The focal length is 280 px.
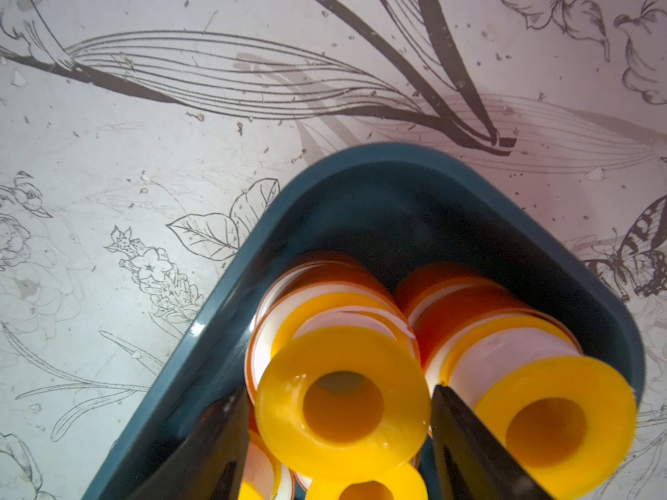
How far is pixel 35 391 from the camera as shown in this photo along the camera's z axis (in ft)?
0.599

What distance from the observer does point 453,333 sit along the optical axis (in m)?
0.113

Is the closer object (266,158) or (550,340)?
(550,340)

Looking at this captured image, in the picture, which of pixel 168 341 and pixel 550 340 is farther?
pixel 168 341

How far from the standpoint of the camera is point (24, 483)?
0.197 meters

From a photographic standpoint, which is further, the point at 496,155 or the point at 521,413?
the point at 496,155

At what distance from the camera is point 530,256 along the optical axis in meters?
0.108

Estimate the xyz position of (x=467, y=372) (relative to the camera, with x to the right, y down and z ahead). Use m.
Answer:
(0.049, 0.041, 0.101)

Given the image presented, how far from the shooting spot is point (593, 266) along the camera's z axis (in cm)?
16.7

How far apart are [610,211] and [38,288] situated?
0.337m

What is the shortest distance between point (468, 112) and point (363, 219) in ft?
0.254

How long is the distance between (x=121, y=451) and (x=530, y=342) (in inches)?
6.08

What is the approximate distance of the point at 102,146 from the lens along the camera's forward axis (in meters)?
0.152

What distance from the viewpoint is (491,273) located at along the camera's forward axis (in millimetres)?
158

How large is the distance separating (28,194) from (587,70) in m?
0.308

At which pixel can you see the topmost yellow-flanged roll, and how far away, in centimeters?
[293,416], 8.4 centimeters

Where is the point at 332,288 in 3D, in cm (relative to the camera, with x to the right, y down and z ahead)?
(0.0, 1.3, 10.8)

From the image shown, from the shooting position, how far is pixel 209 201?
0.518 ft
